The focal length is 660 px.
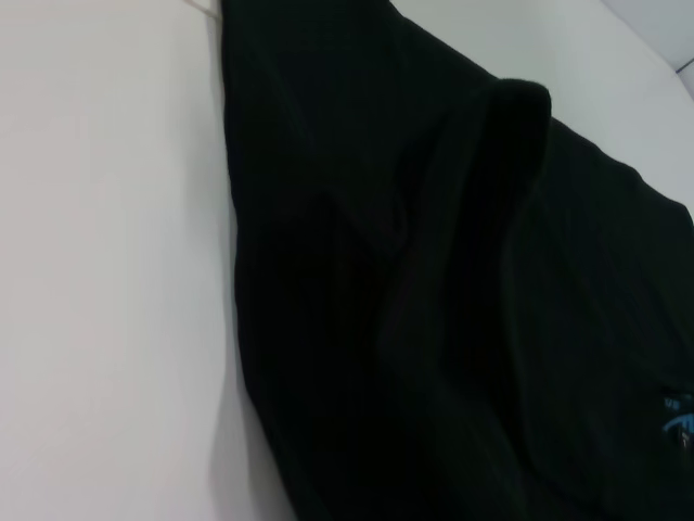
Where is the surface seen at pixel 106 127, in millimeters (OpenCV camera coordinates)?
(-80, -47, 229)

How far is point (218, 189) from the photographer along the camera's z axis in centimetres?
25.0

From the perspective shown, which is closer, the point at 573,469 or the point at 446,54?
the point at 573,469

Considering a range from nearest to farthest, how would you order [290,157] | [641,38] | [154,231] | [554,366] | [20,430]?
[20,430], [154,231], [290,157], [554,366], [641,38]

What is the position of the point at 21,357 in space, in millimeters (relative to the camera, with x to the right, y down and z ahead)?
(-80, 24, 169)

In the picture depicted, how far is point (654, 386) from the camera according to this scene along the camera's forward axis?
1.304 feet

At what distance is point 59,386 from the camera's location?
6.73 inches

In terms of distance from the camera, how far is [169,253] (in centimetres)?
21.8

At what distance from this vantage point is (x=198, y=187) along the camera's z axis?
0.24 meters

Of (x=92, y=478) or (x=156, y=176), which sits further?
(x=156, y=176)

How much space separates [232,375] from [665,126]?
2.501 ft

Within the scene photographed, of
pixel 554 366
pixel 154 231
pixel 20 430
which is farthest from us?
pixel 554 366

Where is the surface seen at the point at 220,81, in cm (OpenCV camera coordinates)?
(-5.1, -7.9, 28.6)

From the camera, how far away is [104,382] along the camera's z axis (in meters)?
0.18

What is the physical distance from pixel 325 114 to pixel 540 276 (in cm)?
16.0

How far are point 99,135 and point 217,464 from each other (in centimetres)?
11.6

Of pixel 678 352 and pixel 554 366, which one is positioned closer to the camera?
pixel 554 366

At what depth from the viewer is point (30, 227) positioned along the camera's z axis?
190mm

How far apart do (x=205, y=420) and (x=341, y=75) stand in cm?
21.8

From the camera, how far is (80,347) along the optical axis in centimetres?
18.0

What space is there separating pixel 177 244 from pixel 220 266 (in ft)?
0.06

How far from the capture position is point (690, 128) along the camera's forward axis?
0.90 meters

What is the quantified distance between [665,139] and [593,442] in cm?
56.1
